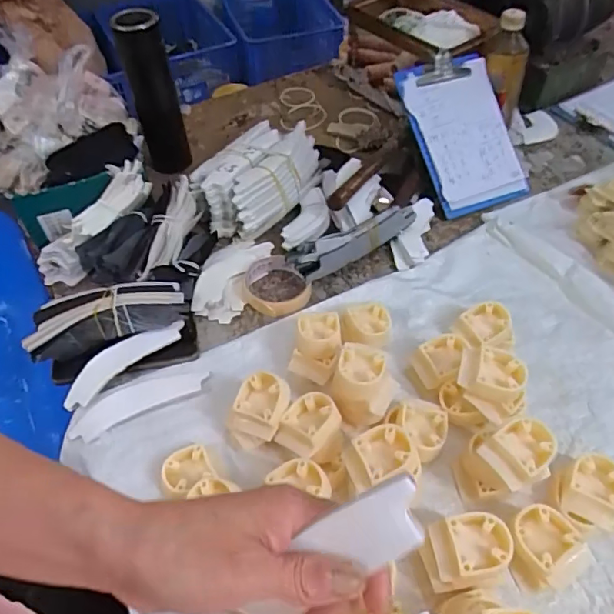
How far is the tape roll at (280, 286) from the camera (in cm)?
66.4
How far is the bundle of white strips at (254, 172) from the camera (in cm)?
76.3
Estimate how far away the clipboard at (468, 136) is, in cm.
78.1
